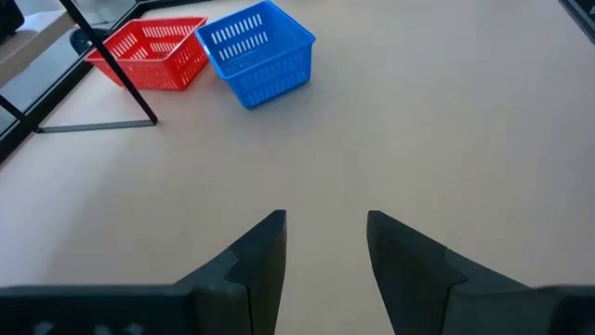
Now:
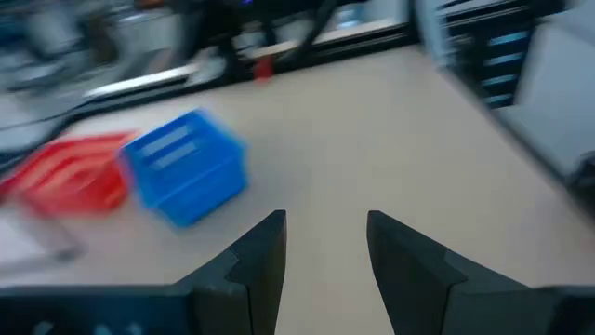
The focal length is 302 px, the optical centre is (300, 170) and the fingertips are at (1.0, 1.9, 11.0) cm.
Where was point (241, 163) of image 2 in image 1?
[308, 54]
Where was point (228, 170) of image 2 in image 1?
[298, 58]
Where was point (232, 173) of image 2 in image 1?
[301, 62]
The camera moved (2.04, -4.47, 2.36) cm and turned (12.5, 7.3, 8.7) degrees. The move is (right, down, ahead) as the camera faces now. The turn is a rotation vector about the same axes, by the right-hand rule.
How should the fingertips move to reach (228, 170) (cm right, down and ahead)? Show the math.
In image 1: (298, 58)
Lens distortion: small
Corrected for the turn = (298, 58) rotated by (-12.5, -7.3, -8.7) degrees = (249, 132)
Disparity in y = 132 - 170 = -38 px
Pixels from centre = 132 - 170 = -38 px
Depth = (focal length * move down - pixels from centre * move ahead) / disparity = (302 * (-4.47) - (-38) * 2.36) / (-38) = (-1349.94 - (-89.68)) / (-38) = -1260.26 / (-38) = 33.2 cm
Right of the camera = (x - centre x) * depth / focal length = (228 - 300) * 33.2 / 302 = -7.9 cm
Down from the camera = (y - centre y) * depth / focal length = (170 - 170) * 33.2 / 302 = 0.0 cm
Offset = (right, down, depth) - fingertips = (-7.9, 0.0, 33.2) - (1.0, 1.9, 11.0) = (-8.9, -1.9, 22.2) cm
Is that point where the fingertips would close? no
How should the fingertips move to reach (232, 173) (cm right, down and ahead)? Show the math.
In image 1: (301, 62)
Lens distortion: small
Corrected for the turn = (301, 62) rotated by (-12.5, -7.3, -8.7) degrees = (252, 135)
Disparity in y = 135 - 173 = -38 px
Pixels from centre = 135 - 170 = -35 px
Depth = (focal length * move down - pixels from centre * move ahead) / disparity = (302 * (-4.47) - (-35) * 2.36) / (-38) = (-1349.94 - (-82.6)) / (-38) = -1267.34 / (-38) = 33.4 cm
Right of the camera = (x - centre x) * depth / focal length = (232 - 300) * 33.4 / 302 = -7.5 cm
Down from the camera = (y - centre y) * depth / focal length = (173 - 170) * 33.4 / 302 = 0.3 cm
Offset = (right, down, depth) - fingertips = (-7.5, 0.3, 33.4) - (1.0, 1.9, 11.0) = (-8.5, -1.6, 22.4) cm
Is that point where the fingertips would close? no
